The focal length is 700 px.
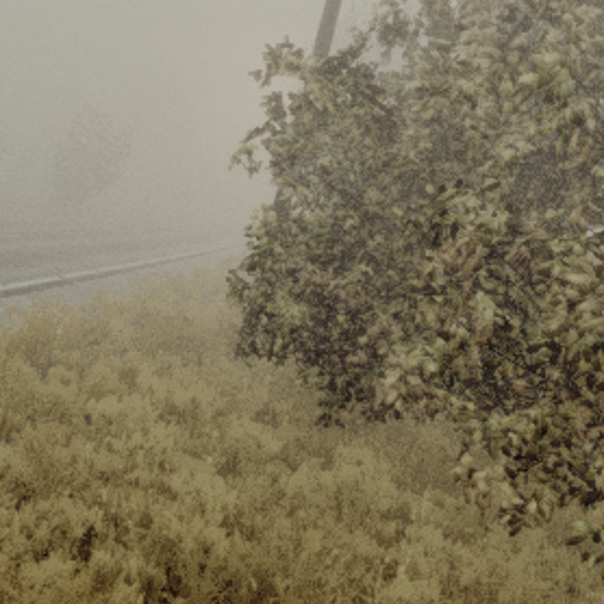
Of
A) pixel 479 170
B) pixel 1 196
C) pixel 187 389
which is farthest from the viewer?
pixel 1 196

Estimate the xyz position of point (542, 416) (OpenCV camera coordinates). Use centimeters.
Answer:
(175, 84, 514)

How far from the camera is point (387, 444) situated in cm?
795

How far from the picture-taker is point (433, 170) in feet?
25.1

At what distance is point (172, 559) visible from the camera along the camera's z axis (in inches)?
194

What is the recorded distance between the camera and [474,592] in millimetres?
4930

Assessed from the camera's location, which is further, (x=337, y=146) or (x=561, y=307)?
(x=337, y=146)

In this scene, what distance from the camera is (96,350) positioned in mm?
9744

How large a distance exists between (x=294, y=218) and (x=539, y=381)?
357cm

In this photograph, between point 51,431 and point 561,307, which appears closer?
point 561,307

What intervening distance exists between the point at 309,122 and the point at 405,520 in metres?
4.18

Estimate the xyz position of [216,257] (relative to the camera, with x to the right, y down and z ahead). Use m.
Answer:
(-3.70, -1.89, 29.53)

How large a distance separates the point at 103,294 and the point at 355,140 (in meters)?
8.67

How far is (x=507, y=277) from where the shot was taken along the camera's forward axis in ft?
19.7

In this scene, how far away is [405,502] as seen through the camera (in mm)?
6399

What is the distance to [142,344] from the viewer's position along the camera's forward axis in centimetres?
1039

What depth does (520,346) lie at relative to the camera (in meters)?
4.96

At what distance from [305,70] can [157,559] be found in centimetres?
527

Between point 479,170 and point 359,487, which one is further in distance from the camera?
point 479,170

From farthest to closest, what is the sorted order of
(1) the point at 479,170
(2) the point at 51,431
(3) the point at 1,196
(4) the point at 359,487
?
1. (3) the point at 1,196
2. (1) the point at 479,170
3. (4) the point at 359,487
4. (2) the point at 51,431

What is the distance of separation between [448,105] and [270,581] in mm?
3813

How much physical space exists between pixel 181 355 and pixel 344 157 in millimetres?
4094
